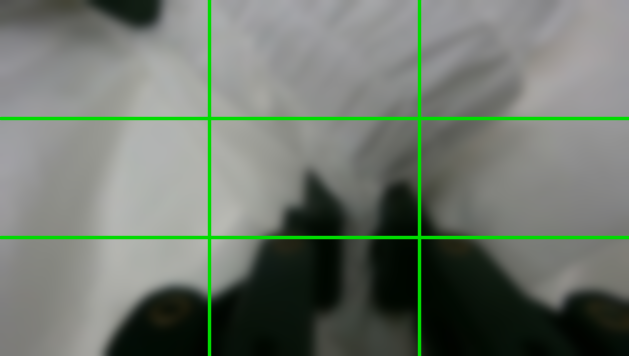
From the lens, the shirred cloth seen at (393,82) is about 86 millimeters away.
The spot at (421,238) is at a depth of 74 millimeters.
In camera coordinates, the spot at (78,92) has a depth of 148 millimeters.
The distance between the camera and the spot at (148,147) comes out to 140 millimeters.
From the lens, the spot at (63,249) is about 117 millimeters away.
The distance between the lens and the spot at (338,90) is 91 millimeters.
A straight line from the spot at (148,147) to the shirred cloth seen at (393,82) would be 103 millimeters long.
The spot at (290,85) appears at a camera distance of 97 millimeters.
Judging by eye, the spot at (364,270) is 84 millimeters from the camera.
